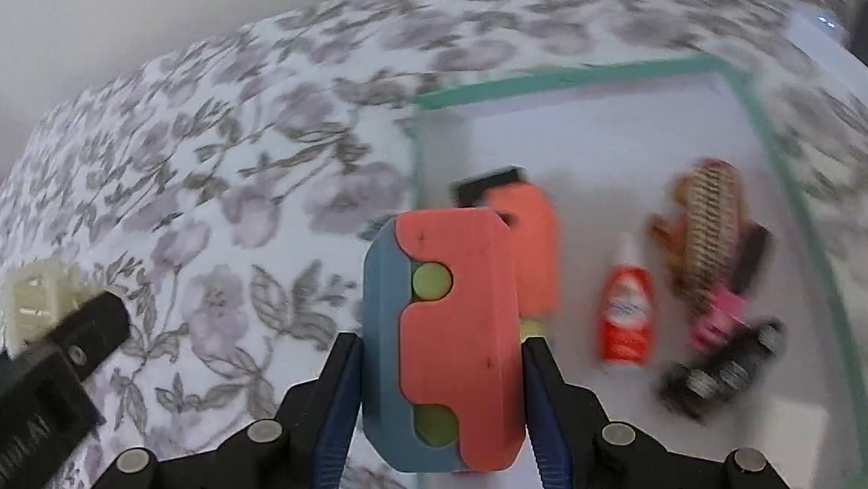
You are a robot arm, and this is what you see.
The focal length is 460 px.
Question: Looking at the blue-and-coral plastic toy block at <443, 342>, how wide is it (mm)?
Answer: ~39 millimetres.

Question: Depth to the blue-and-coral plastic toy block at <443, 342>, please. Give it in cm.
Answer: ~10.6 centimetres.

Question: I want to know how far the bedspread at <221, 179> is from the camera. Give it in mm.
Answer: ~358 millimetres.

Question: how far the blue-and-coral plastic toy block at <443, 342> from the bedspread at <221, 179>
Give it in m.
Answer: ~0.319 metres.

